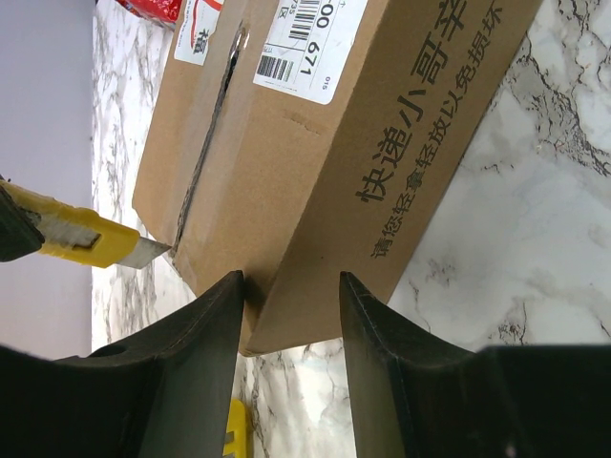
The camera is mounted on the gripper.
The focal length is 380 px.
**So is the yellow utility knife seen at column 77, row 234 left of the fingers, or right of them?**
I'd say left.

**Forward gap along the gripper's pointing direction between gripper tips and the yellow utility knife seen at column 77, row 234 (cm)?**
It's 1.6 centimetres.

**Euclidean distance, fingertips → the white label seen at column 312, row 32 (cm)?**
Roughly 9.2 centimetres.

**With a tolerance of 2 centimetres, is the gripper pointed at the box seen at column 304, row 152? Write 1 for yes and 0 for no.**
0

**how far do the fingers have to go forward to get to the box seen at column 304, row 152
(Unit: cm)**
2.5 centimetres from the fingertips.

